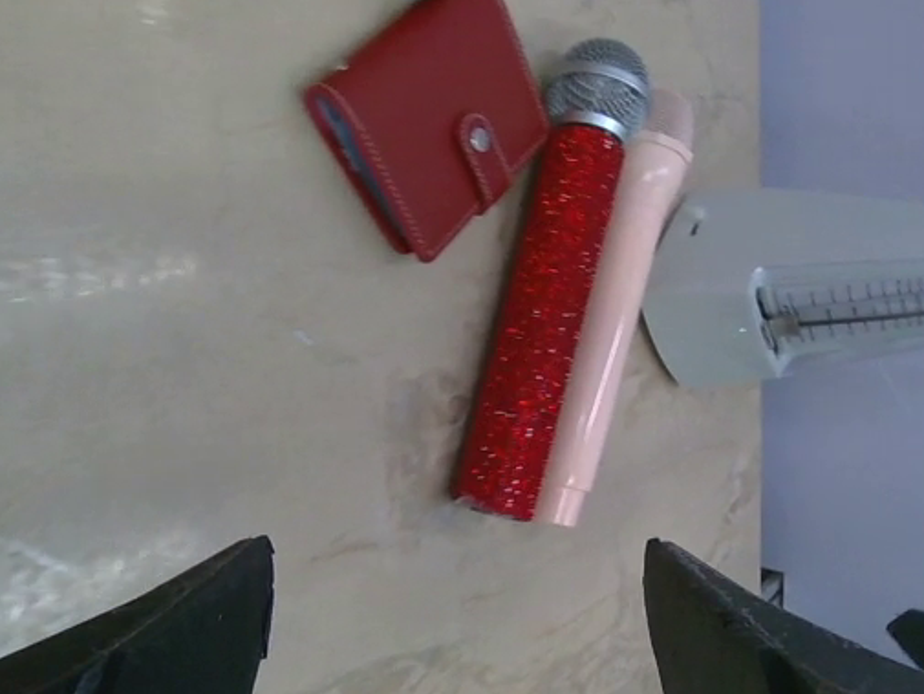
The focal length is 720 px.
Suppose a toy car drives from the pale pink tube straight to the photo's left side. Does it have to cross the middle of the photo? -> yes
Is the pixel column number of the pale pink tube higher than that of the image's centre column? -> yes
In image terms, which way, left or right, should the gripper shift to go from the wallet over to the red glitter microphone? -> right
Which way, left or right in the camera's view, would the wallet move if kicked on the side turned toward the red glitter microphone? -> left
